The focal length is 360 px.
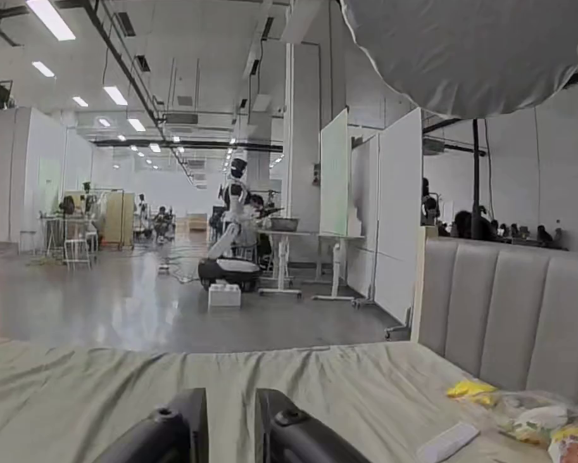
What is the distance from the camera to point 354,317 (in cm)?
330.4

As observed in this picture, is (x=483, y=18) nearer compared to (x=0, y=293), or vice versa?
(x=483, y=18)

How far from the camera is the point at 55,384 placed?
0.639 meters

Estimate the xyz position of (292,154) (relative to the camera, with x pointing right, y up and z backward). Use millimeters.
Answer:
(80, 1276, -5938)

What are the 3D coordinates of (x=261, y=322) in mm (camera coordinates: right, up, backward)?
(-234, -794, -3084)

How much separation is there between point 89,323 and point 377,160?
3138mm

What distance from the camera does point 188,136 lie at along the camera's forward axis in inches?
287.36

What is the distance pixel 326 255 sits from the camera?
18.605ft

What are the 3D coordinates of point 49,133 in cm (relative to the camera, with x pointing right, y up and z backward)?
(-493.8, 211.8, -622.0)

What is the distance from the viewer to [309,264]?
5.700 m

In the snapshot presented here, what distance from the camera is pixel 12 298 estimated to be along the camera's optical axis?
9.903 ft

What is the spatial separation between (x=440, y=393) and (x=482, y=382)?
0.138 metres

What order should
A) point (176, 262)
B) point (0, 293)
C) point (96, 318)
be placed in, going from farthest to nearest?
point (176, 262)
point (0, 293)
point (96, 318)

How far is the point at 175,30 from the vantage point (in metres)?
6.235

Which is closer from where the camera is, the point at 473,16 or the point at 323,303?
the point at 473,16

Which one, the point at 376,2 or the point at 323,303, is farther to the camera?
the point at 323,303

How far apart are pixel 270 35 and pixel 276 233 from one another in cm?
446.1

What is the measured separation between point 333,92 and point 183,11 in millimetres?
3206

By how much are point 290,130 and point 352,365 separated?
5.444 metres

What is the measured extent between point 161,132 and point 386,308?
19.270 ft

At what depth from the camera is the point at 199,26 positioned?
6182 mm

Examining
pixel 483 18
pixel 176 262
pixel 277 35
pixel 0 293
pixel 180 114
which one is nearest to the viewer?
pixel 483 18

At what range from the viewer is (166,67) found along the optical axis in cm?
721.9
